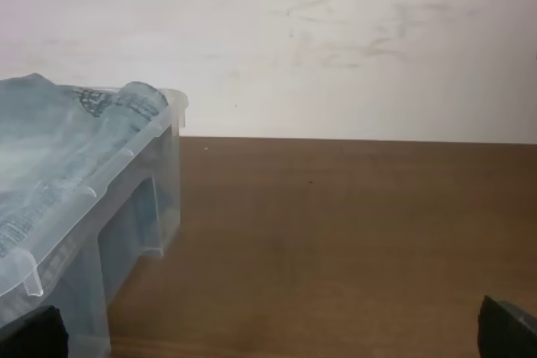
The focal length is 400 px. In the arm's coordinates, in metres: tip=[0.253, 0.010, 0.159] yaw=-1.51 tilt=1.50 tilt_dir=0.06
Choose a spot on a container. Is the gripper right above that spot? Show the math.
Container: at (66, 268)
Going straight down, the gripper lands: below the image
Offset right in the image ≈ -0.102 m
Offset up in the image ≈ 0.096 m
Image right, in the arm's axes = (cos(yaw), sin(yaw)) = (cos(-1.51), sin(-1.51)) = (0.061, -0.998)
Image up, in the arm's axes = (-sin(yaw), cos(yaw)) = (0.998, 0.061)
Move = offset right × image right + offset up × image up = -0.102 × (0.061, -0.998) + 0.096 × (0.998, 0.061) = (0.090, 0.108) m
Target = tip + move = (0.253, 0.010) + (0.090, 0.108) = (0.343, 0.118) m
Distance to move = √(0.090² + 0.108²) = 0.141 m
Lined up (within 0.02 m)? 0.141 ≥ 0.02, so no
